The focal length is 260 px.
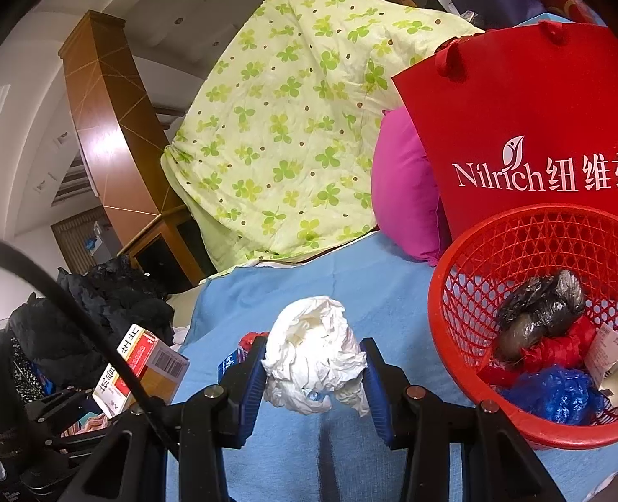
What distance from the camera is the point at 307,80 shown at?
3.162 ft

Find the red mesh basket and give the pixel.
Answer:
[465, 335]

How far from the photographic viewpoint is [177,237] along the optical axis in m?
1.14

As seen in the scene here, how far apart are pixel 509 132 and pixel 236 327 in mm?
696

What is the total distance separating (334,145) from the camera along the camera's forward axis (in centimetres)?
102.6

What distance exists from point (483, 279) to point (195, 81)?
4.03 metres

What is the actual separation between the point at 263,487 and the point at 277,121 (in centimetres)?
120.6

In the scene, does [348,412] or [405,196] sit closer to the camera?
[348,412]

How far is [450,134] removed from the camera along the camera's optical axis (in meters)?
0.26

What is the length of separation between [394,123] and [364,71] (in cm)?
28.7

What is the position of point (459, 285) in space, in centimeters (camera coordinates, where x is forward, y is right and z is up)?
(20.1, 13.4, -2.8)

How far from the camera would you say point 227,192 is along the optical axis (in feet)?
3.78

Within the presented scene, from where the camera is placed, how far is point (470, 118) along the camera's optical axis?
0.22 meters

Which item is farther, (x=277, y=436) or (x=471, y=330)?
(x=277, y=436)

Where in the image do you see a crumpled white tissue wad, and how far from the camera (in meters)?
[312, 356], 0.099 meters

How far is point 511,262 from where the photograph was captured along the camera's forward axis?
21.7 cm

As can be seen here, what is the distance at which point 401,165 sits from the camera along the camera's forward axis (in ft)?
1.54

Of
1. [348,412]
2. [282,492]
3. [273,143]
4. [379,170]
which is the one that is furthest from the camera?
[273,143]

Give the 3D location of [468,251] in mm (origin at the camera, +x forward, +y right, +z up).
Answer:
(211, 151, 3)
